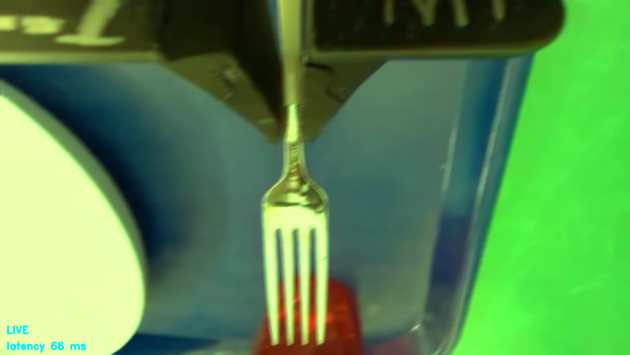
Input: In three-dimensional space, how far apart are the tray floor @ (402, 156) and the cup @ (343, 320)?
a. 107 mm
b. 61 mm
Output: a. 107 mm
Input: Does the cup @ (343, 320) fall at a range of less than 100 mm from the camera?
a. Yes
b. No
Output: b. No
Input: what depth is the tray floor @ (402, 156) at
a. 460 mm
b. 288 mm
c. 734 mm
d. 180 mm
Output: d. 180 mm
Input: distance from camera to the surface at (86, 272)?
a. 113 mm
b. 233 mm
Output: b. 233 mm
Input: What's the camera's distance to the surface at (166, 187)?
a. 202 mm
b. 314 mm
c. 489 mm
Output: a. 202 mm
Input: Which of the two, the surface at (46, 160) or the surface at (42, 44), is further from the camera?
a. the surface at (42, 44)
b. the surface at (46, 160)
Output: b. the surface at (46, 160)
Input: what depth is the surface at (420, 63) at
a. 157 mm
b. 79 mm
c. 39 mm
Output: a. 157 mm
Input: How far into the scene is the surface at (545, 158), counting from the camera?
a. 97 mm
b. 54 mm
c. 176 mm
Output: c. 176 mm
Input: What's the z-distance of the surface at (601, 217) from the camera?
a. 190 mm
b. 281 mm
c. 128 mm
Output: a. 190 mm
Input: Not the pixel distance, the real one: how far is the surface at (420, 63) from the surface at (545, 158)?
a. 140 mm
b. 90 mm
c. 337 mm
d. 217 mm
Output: b. 90 mm
